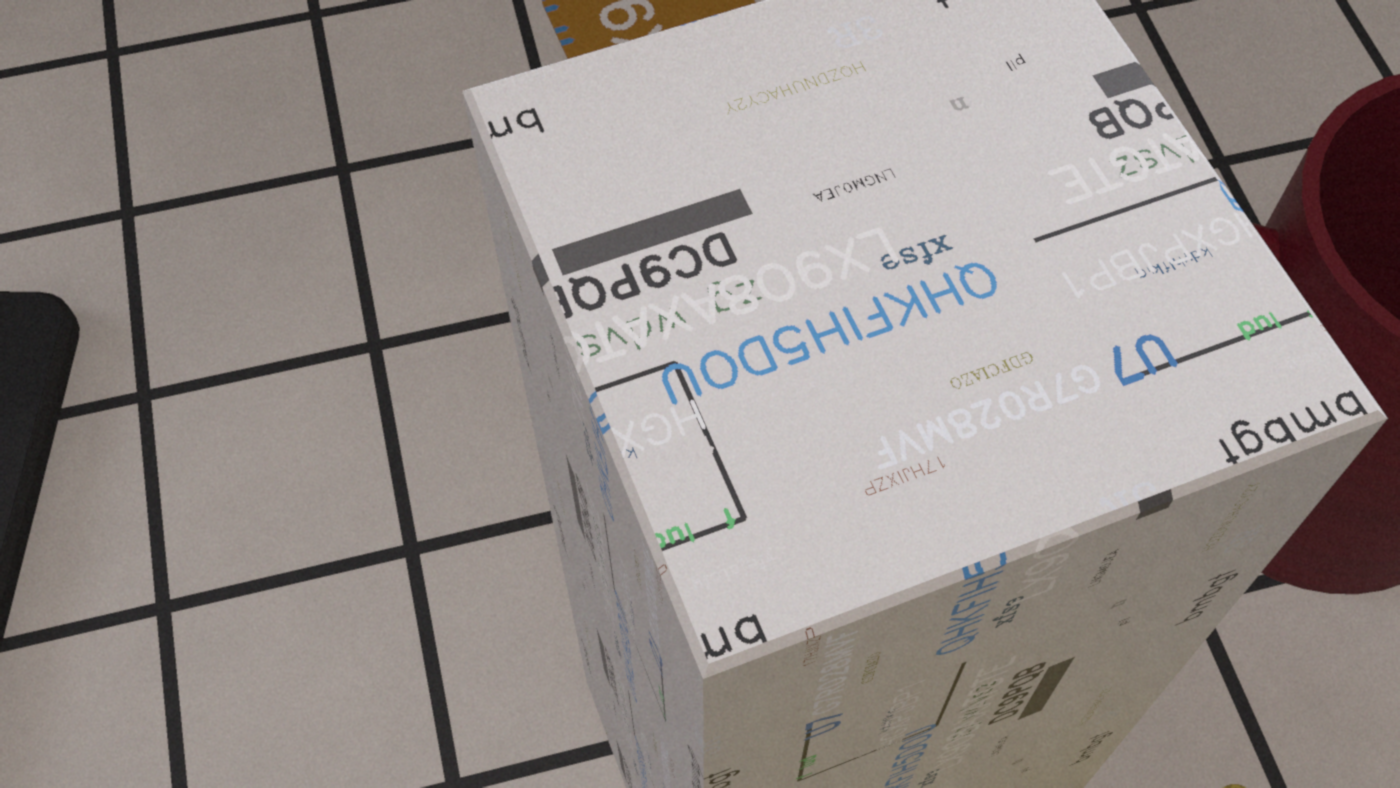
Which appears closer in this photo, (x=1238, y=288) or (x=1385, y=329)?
(x=1238, y=288)

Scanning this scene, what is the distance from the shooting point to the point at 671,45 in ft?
0.52

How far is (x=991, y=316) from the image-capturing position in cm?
14.2

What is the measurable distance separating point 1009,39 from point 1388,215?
195mm

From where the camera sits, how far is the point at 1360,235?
32.6 centimetres

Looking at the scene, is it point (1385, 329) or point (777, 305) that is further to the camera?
point (1385, 329)

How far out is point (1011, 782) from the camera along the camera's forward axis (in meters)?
0.22

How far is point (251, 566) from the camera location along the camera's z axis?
1.099 feet

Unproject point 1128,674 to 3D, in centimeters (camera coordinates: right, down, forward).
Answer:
(5.3, 3.5, 18.8)

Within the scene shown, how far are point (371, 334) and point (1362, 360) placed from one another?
0.22m

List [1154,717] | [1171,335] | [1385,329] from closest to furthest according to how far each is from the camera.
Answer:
[1171,335], [1385,329], [1154,717]

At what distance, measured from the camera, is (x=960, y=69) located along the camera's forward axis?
0.16 metres

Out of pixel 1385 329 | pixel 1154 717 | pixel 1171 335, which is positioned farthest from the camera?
pixel 1154 717

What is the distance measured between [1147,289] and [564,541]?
119mm

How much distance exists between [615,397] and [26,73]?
0.33 metres

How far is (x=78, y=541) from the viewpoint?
338 mm

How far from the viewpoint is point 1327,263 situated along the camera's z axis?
26.2cm

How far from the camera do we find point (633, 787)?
0.28 meters

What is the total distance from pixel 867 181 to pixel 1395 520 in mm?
195

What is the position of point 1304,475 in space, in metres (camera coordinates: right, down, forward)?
(0.057, 0.008, 0.143)

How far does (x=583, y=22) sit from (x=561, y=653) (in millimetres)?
178

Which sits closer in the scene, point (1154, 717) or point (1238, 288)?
point (1238, 288)

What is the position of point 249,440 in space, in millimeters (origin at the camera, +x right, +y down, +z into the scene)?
(-103, 11, 350)
